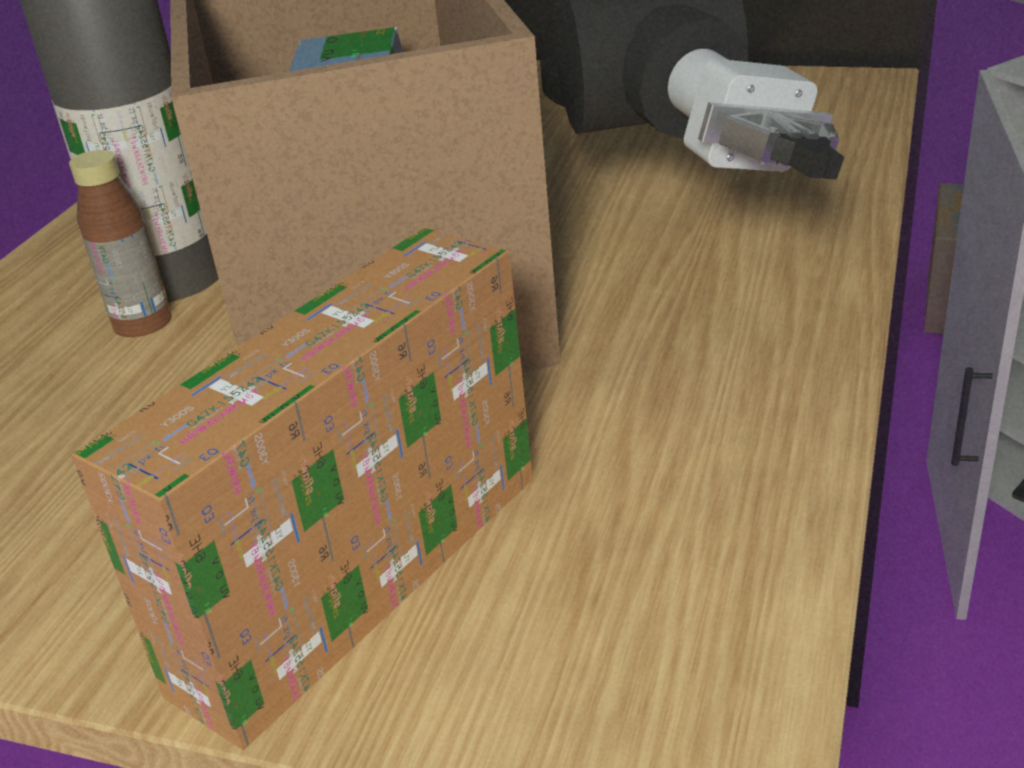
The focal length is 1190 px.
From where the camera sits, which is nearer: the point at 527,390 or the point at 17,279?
the point at 527,390

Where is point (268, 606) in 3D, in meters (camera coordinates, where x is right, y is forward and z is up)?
(-0.109, 0.533, -0.099)

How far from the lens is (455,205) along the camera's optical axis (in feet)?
2.322

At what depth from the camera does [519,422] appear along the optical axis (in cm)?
66.0

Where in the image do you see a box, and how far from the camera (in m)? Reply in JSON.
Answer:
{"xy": [314, 478], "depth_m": 0.533}

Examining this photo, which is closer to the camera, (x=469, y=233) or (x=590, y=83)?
(x=469, y=233)

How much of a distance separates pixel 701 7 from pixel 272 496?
1.500 feet

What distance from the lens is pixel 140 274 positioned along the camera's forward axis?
0.844 meters

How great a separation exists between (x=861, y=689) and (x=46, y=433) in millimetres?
1318

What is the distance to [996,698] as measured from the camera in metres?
1.696

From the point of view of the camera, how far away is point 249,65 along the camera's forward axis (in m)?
0.923

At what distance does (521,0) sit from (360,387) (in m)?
0.831

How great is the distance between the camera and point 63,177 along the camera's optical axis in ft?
11.704

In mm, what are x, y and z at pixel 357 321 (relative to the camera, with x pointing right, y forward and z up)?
(-73, 560, 29)

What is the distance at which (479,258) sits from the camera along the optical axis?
601mm

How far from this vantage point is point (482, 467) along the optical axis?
0.643 metres

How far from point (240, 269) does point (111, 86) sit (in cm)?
21.0

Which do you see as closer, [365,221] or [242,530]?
[242,530]
